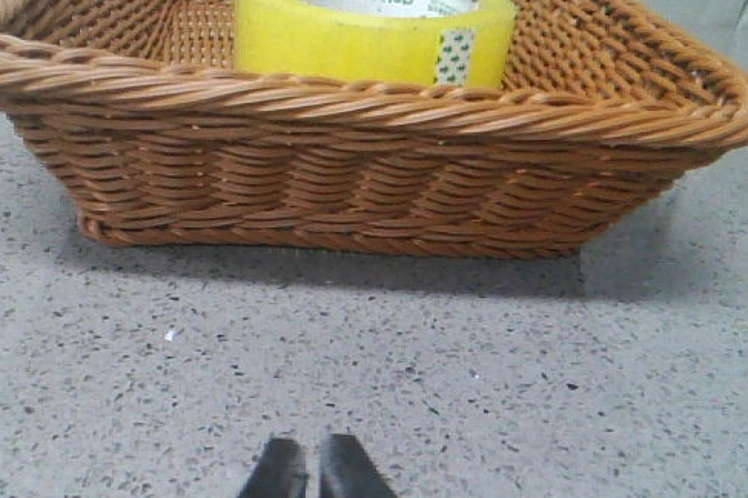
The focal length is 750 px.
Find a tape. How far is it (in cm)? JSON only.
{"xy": [372, 26], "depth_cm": 25.4}
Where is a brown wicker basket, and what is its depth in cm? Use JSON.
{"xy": [341, 145], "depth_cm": 20.7}
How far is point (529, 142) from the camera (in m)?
0.21
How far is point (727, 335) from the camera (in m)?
0.24
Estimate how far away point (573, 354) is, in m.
0.22
